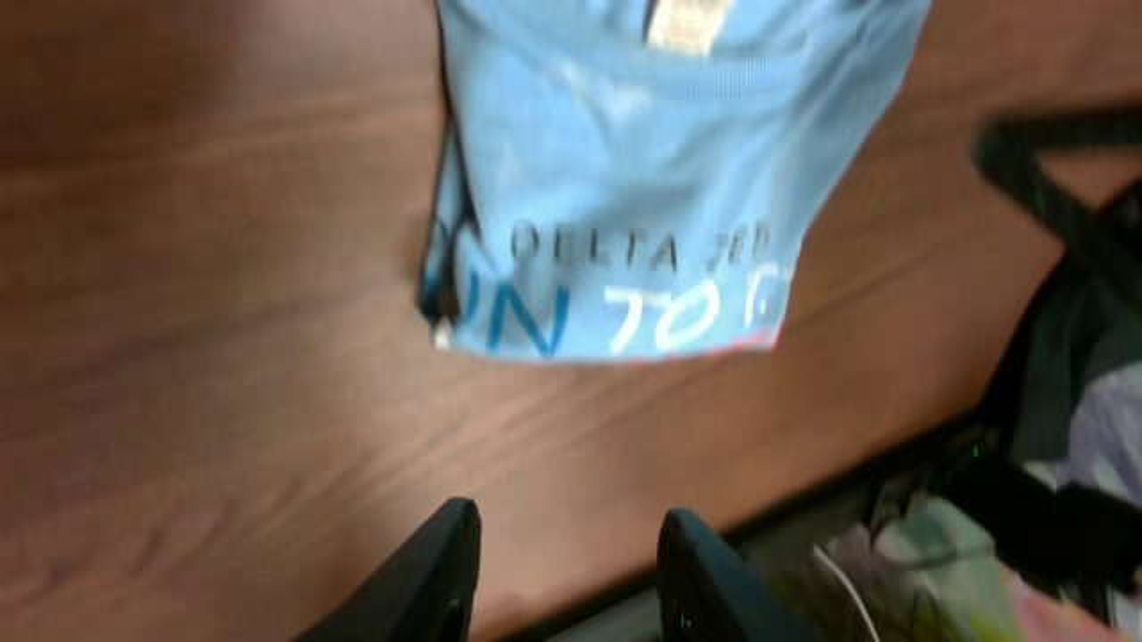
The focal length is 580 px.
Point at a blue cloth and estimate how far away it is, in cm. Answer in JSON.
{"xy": [648, 161], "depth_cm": 23.7}
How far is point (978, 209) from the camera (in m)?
0.40
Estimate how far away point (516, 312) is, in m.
0.24
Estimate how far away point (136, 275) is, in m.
0.21
